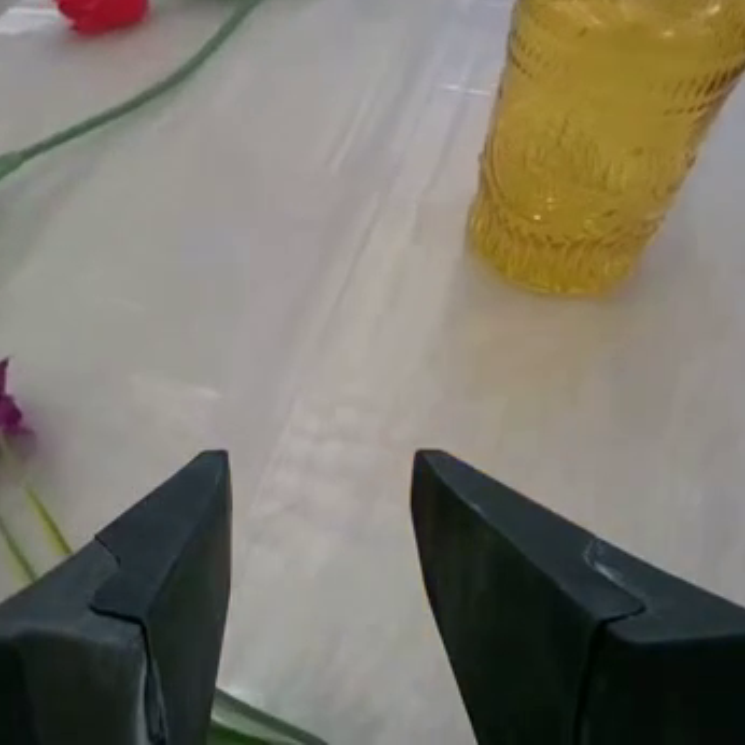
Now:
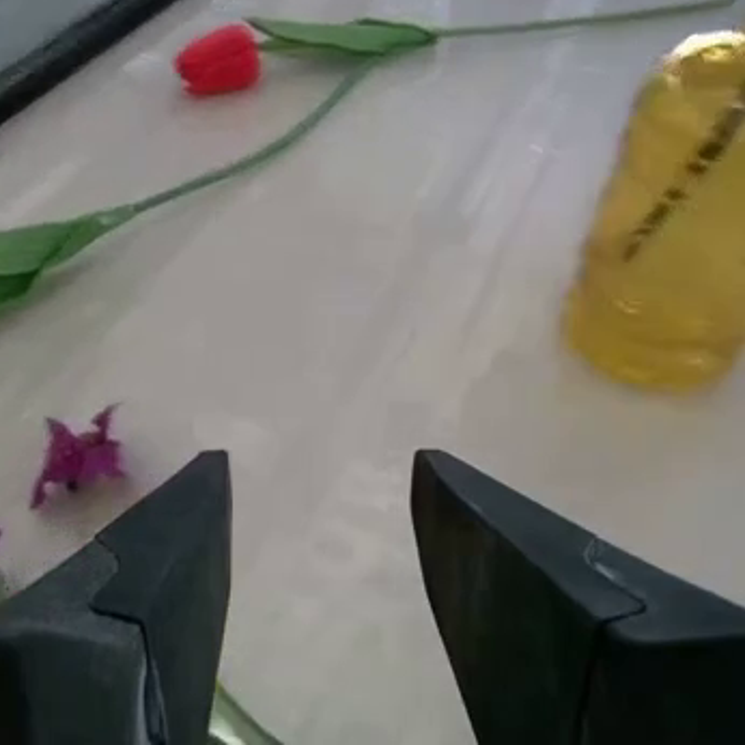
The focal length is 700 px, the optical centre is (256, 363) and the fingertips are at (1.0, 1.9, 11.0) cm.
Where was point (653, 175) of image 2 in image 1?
[542, 70]
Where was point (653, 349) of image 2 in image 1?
[558, 255]
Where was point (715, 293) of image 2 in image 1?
[613, 189]
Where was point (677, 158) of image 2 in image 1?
[564, 50]
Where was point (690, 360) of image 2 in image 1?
[594, 262]
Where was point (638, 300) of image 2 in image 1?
[540, 205]
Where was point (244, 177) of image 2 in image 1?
[140, 115]
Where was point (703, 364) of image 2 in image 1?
[607, 266]
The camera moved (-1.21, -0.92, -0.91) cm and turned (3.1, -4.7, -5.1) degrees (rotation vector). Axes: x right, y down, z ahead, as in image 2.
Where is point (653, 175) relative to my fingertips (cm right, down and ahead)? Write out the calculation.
Match in image 1: (542, 70)
Lens distortion: small
Without the rotation = (542, 70) rotated by (-3.1, 4.7, 5.1) degrees = (629, 132)
Parallax in y = 132 - 175 = -43 px
Pixels from centre = 132 - 363 = -231 px
Depth = (focal length · move down - pixels from centre · move ahead) / parallax = (700 · (-0.92) - (-231) · (-0.91)) / (-43) = (-644 - 210.21) / (-43) = -854.21 / (-43) = 19.9 cm
Right of the camera = (x - centre x) · depth / focal length = (653 - 256) · 19.9 / 700 = 11.3 cm
Down from the camera = (y - centre y) · depth / focal length = (175 - 363) · 19.9 / 700 = -5.3 cm
Offset = (right, down, depth) - fingertips = (11.3, -5.3, 19.9) - (1.0, 1.9, 11.0) = (10.3, -7.2, 8.9) cm
Between the fingers? no
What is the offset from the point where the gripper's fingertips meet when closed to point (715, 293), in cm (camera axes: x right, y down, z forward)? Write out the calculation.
Match in image 1: (613, 189)
Lens distortion: small
Without the rotation = (613, 189) rotated by (-3.1, 4.7, 5.1) degrees = (697, 257)
Parallax in y = 257 - 293 = -36 px
Pixels from centre = 257 - 363 = -106 px
Depth = (focal length · move down - pixels from centre · move ahead) / parallax = (700 · (-0.92) - (-106) · (-0.91)) / (-36) = (-644 - 96.46) / (-36) = -740.46 / (-36) = 20.6 cm
Right of the camera ≈ 13.7 cm
Down from the camera ≈ -2.1 cm
Offset = (right, down, depth) - fingertips = (13.7, -2.1, 20.6) - (1.0, 1.9, 11.0) = (12.7, -4.0, 9.6) cm
Between the fingers? no
